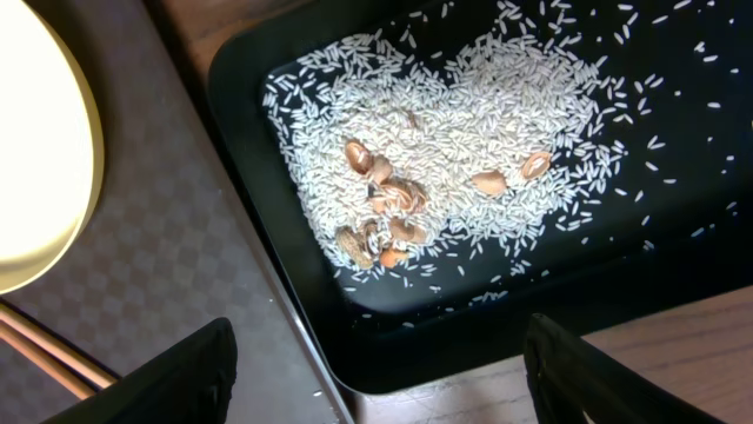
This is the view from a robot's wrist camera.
Teleop check — nudging the hand 2.9 inches forward, would it still be short of the black tray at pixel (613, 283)?
A) Yes
B) No
Answer:
A)
How far must the arm move sideways so the gripper is aligned with the black tray?
A) 5.2 inches to the right
B) 5.2 inches to the left
Answer:
A)
